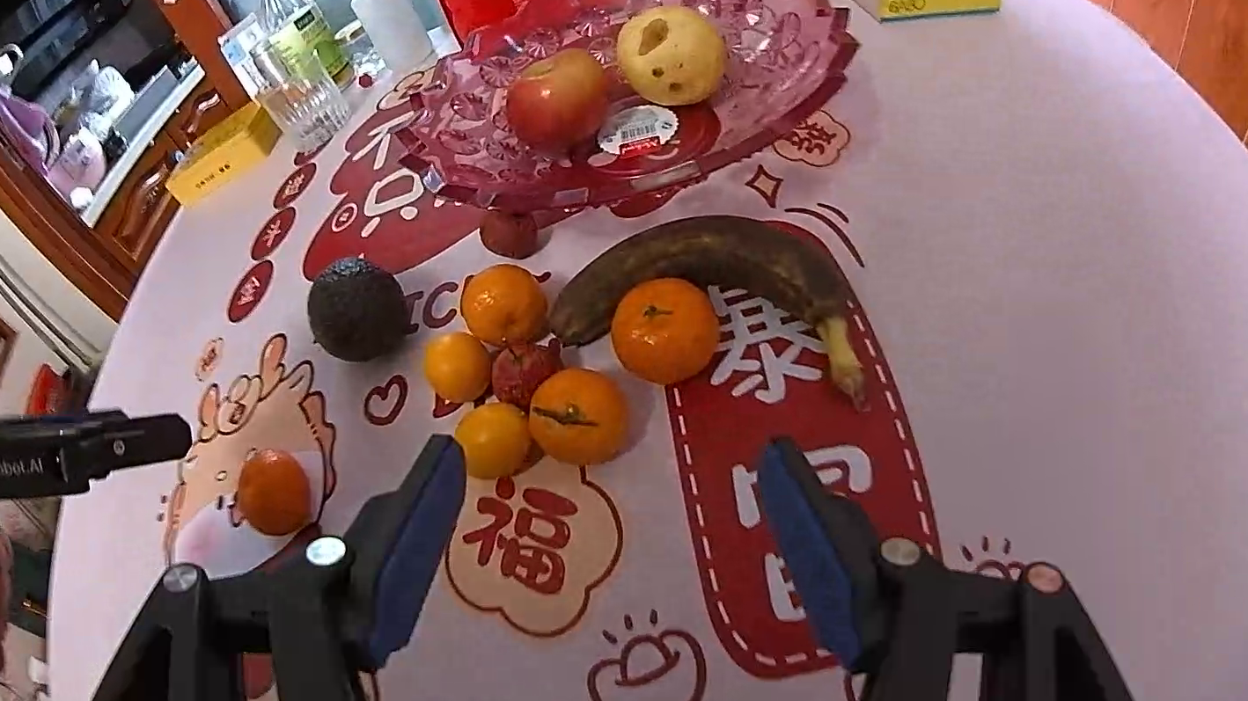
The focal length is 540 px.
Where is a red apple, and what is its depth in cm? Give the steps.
Location: (557, 103)
Edges: (509, 124), (607, 80)
Size in pixels = √((607 − 509)² + (124 − 80)²) = 107 px
True size ≈ 6.6 cm
Depth = focal length × true size ÷ size in pixels = 540 × 6.6 ÷ 107 = 33.3 cm
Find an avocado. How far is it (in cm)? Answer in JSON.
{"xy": [356, 310], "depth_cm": 25.3}
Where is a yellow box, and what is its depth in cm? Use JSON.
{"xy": [245, 139], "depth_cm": 51.1}
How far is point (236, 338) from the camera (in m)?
0.34
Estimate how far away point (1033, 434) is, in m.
0.17
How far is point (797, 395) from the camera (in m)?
0.21
